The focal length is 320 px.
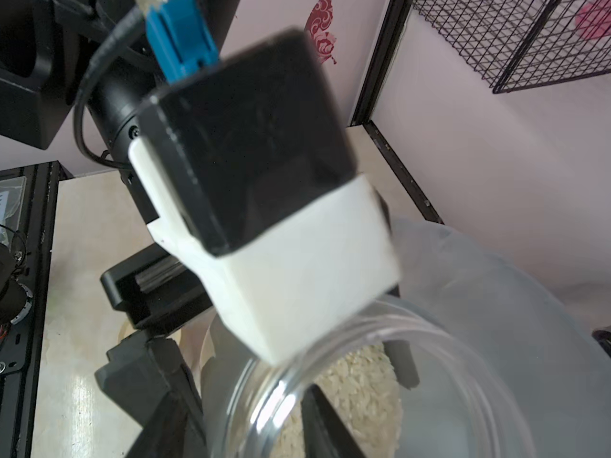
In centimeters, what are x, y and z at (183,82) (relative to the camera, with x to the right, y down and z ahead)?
(-1.9, -2.1, 4.6)

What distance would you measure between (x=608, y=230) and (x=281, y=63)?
575 millimetres

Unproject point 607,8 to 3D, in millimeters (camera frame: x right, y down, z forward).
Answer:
(317, -221, 414)

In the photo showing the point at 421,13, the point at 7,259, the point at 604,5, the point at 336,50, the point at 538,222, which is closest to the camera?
the point at 7,259

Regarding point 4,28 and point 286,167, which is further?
point 4,28

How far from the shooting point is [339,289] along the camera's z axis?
0.058 meters

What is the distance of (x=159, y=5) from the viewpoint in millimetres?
57

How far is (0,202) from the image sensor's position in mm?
530

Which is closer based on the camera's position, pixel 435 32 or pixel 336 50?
pixel 435 32

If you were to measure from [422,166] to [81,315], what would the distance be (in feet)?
2.289

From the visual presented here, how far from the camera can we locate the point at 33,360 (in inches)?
16.29

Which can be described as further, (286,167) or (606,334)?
(606,334)

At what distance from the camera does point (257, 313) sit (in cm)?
5.3

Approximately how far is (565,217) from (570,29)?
225 mm

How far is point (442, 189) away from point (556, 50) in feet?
0.928

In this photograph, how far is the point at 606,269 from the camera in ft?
1.639

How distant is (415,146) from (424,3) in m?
0.244

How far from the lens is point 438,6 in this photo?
55.1cm

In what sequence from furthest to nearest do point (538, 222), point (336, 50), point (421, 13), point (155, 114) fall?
point (336, 50) > point (421, 13) > point (538, 222) > point (155, 114)

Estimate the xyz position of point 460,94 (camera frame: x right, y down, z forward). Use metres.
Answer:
(0.256, -0.216, 0.609)

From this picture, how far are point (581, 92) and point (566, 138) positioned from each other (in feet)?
0.176

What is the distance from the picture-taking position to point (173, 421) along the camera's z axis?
0.250ft

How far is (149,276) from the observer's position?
12.0cm
